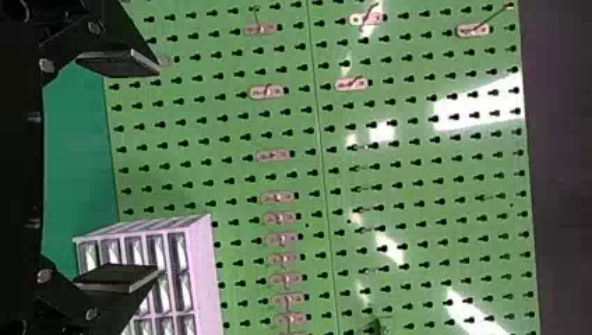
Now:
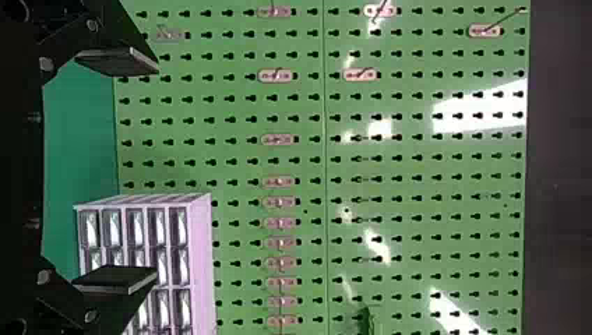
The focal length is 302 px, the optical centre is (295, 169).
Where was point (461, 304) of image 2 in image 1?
[475, 310]
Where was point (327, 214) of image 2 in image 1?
[329, 226]
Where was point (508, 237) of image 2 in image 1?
[518, 238]
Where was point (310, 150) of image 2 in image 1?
[307, 163]
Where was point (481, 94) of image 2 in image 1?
[475, 93]
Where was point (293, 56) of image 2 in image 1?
[283, 71]
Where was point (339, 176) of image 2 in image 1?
[339, 187]
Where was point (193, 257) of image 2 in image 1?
[195, 280]
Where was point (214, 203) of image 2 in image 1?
[214, 223]
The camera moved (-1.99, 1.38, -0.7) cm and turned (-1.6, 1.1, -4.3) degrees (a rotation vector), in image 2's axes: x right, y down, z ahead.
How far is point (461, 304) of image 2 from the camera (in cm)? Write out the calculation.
Match in image 1: (475, 310)
Lens distortion: small
With the camera's turn undone = (475, 310) rotated by (1.6, -1.1, 4.3) degrees = (455, 311)
Parallax in y = 311 - 304 = 7 px, too small to triangulate
Depth: about 75.8 cm
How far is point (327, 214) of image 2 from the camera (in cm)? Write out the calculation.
Match in image 1: (329, 226)
Lens distortion: small
With the camera's turn undone = (329, 226) rotated by (1.6, -1.1, 4.3) degrees = (319, 219)
Parallax in x = 319 - 327 = -8 px, too small to triangulate
Depth: about 73.5 cm
